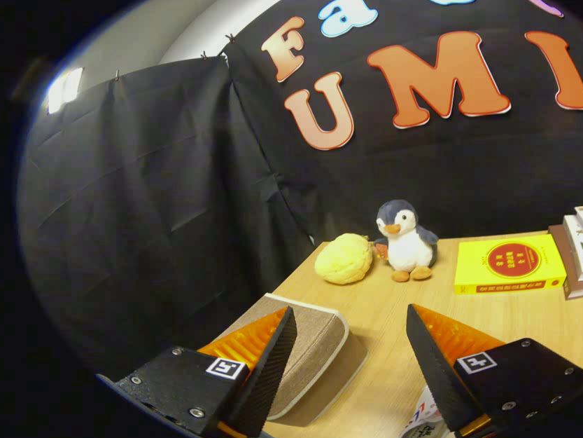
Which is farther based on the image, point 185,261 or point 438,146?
point 185,261

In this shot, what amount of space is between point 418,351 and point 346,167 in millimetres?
827

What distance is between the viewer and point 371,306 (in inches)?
19.54

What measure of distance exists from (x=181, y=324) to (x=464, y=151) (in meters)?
1.307

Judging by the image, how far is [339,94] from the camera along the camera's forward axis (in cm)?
68.9

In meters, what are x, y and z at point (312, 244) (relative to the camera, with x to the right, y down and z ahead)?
(0.109, 0.159, 1.223)

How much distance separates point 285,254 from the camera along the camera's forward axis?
3.873 feet

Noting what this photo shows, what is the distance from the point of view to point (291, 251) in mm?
1190

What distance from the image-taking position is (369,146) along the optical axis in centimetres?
71.9

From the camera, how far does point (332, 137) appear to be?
81.9 cm

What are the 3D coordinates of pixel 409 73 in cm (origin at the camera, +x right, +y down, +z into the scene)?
(30.6, -49.1, 47.5)

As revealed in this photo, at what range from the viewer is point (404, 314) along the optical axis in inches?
16.60

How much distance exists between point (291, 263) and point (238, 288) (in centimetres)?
31.8

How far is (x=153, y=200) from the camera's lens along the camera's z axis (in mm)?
886

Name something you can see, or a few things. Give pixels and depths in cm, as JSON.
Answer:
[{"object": "desk", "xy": [522, 318], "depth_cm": 22.0}, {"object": "closed storage box", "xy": [312, 347], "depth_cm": 27.2}]

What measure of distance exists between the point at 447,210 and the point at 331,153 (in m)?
0.503

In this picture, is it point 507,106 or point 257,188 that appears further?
point 257,188

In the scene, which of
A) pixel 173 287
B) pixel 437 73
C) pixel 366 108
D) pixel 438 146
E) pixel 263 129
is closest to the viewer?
pixel 437 73
